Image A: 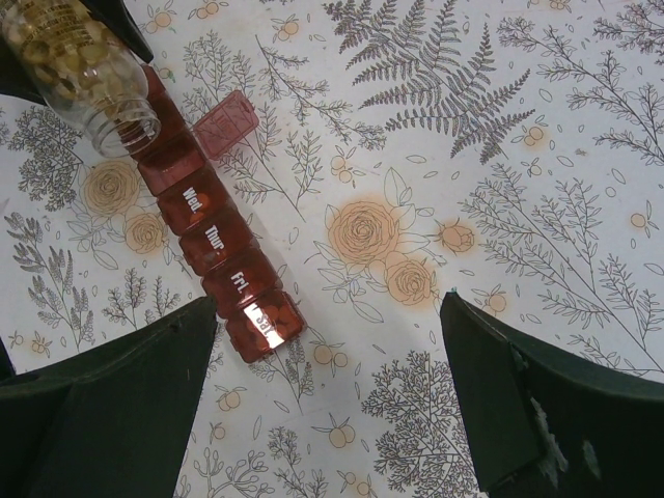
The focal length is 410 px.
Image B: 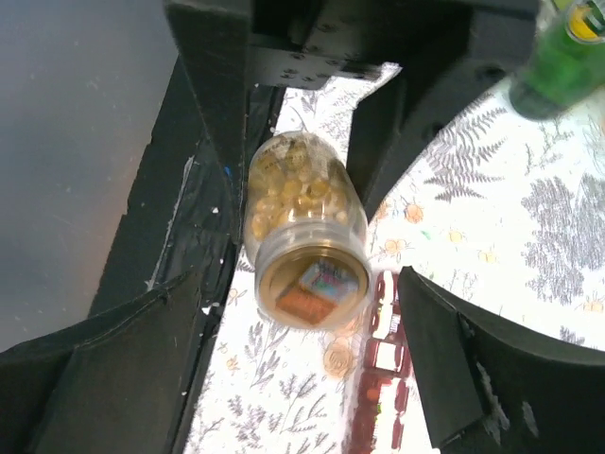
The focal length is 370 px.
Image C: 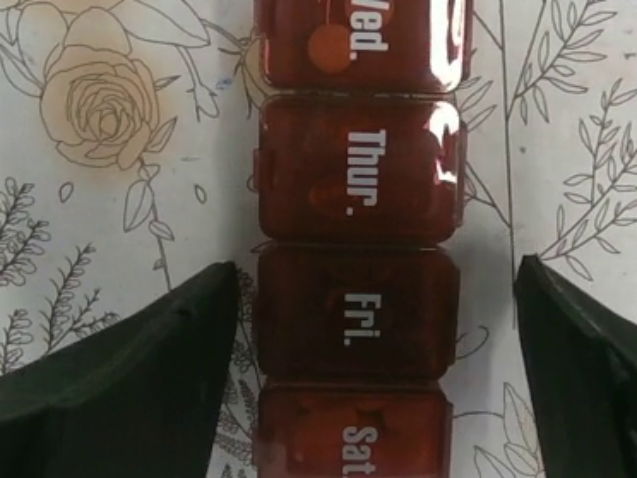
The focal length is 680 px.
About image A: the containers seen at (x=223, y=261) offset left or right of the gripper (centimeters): left 6.0
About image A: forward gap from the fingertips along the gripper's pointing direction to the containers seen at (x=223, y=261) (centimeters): 6.3
